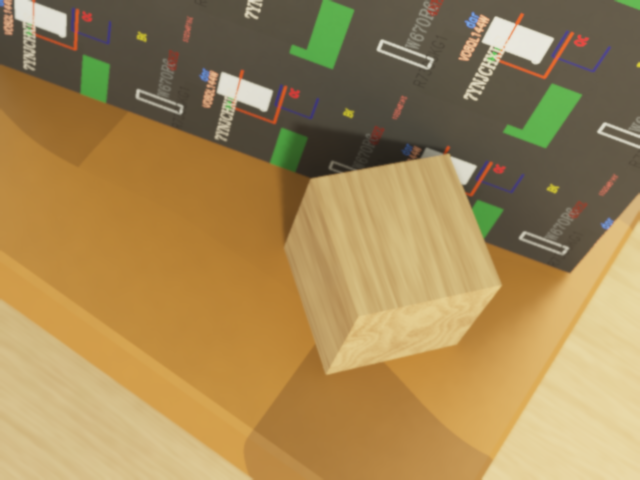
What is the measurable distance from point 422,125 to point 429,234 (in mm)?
31

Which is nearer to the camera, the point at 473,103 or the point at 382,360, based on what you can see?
the point at 473,103

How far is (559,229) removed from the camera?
14.50 inches

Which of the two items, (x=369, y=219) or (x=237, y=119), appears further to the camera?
(x=237, y=119)

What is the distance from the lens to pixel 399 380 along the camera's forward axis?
0.360 meters

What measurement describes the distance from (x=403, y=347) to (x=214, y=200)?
0.232ft

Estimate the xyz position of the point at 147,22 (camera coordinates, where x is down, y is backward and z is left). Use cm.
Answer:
(-5.8, -34.2, 4.6)

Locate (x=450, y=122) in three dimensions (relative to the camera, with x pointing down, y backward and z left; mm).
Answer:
(-31, -341, -35)

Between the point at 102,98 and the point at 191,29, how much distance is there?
5.3cm

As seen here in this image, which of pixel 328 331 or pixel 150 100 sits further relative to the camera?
pixel 150 100

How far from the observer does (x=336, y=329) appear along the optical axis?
34.0 cm

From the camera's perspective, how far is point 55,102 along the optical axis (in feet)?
1.243

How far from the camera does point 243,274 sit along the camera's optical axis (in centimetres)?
36.5

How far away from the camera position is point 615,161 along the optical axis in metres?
0.334

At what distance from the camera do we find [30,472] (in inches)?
39.48

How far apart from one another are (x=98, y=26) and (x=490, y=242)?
13.1 centimetres

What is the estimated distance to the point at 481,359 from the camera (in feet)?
1.208

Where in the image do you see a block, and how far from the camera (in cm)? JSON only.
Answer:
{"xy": [389, 262], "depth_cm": 33.0}
